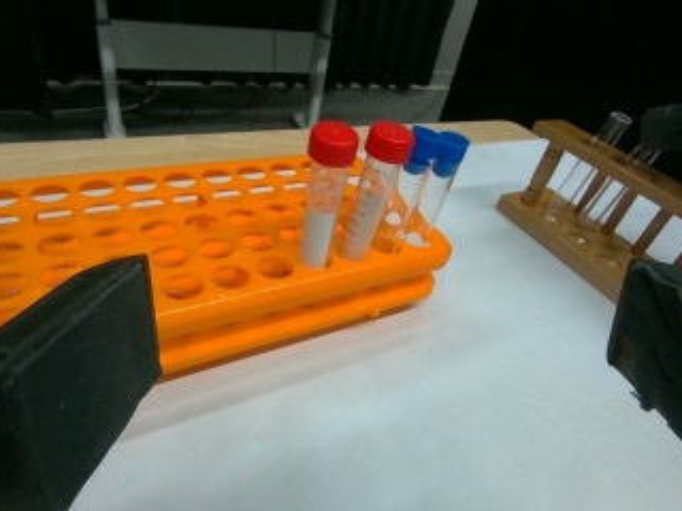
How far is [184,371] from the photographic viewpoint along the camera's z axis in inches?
8.95

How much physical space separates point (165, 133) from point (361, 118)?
911 mm

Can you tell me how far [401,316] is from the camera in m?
0.289

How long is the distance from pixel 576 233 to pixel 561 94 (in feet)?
3.340

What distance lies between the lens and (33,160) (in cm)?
37.5

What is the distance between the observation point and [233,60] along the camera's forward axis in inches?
64.88

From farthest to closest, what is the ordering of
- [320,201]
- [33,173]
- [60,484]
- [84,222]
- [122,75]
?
1. [122,75]
2. [33,173]
3. [84,222]
4. [320,201]
5. [60,484]

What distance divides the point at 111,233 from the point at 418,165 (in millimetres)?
156

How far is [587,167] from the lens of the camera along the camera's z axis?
36.7 centimetres

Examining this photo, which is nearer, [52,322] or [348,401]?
[52,322]

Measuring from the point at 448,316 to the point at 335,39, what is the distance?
7.182 ft

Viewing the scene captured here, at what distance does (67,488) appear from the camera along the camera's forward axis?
6.2 centimetres

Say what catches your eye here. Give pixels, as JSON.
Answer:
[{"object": "orange plastic tube rack", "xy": [152, 250]}]

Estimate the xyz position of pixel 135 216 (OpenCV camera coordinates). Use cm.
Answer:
(-10.7, -2.1, 23.9)

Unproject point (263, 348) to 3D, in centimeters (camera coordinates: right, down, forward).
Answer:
(-4.2, 5.0, 24.9)

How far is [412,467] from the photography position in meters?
0.212

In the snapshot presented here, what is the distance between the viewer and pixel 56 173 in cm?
36.6

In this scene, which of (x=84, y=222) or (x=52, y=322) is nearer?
(x=52, y=322)
